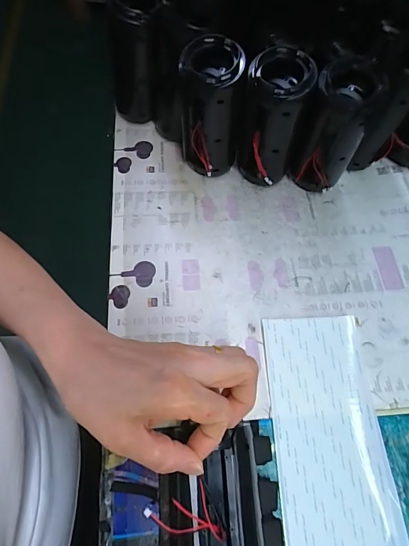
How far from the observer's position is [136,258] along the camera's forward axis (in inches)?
15.49

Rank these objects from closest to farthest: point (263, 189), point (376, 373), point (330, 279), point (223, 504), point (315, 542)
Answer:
1. point (223, 504)
2. point (315, 542)
3. point (376, 373)
4. point (330, 279)
5. point (263, 189)

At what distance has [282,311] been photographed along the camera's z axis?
1.235 ft

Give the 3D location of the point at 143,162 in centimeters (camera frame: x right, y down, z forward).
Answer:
(-7.8, -14.2, 45.6)

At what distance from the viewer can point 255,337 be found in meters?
0.365

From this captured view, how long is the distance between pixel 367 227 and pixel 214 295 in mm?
207

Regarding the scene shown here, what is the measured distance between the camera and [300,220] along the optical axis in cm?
43.2

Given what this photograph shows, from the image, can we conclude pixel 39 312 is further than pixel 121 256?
No

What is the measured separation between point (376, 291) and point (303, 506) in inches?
8.90

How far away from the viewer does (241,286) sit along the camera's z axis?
15.30 inches

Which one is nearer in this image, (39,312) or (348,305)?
(39,312)

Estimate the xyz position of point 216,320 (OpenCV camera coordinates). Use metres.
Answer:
(0.013, 0.050, 0.370)

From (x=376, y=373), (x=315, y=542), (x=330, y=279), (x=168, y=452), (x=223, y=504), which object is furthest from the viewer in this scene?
(x=330, y=279)

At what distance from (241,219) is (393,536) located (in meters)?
0.332

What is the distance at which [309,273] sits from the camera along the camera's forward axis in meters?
0.400

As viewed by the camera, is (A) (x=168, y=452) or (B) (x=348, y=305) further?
(B) (x=348, y=305)

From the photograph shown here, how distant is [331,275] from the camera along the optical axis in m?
0.400

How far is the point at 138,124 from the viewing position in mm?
482

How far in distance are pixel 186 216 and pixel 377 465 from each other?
314 millimetres

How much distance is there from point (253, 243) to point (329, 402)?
185mm

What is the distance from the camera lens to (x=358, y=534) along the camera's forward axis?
297 millimetres

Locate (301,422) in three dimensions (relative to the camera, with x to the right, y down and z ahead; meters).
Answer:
(0.089, 0.138, 0.328)

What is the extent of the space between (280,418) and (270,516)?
7.6 centimetres
